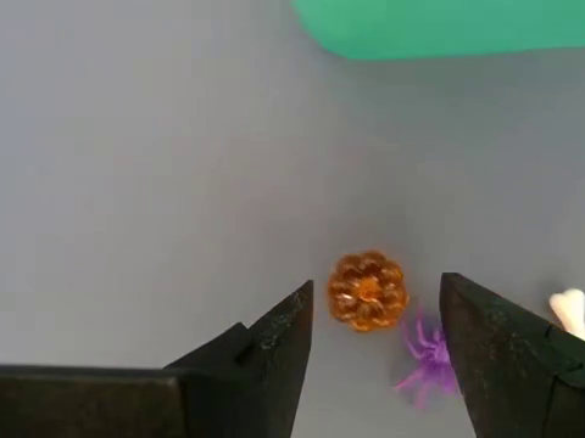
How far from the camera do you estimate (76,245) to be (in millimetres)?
131

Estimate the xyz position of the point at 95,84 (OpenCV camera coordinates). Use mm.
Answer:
(-61, -42, 129)

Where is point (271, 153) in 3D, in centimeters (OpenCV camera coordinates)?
(-0.6, -2.0, 12.3)

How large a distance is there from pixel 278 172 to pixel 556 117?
0.286 ft

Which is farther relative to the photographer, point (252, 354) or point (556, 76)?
point (556, 76)

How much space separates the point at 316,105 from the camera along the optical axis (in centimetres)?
12.2

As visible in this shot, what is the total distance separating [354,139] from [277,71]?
0.104ft

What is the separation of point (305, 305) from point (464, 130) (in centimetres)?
7.5

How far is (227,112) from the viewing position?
12.5cm

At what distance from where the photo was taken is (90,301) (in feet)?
0.428

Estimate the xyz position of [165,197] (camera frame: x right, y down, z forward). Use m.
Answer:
(-0.039, -0.007, 0.127)

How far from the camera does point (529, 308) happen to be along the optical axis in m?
0.115

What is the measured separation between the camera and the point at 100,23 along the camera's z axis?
5.06 inches

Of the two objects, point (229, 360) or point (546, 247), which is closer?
point (229, 360)

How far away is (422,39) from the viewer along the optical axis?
10.0 centimetres

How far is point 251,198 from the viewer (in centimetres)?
12.4

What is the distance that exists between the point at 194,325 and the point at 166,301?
12 millimetres

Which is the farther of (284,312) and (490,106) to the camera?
(490,106)

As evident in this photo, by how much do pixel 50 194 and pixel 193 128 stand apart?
0.163ft

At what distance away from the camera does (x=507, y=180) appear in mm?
115

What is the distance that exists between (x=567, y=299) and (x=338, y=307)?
69 millimetres
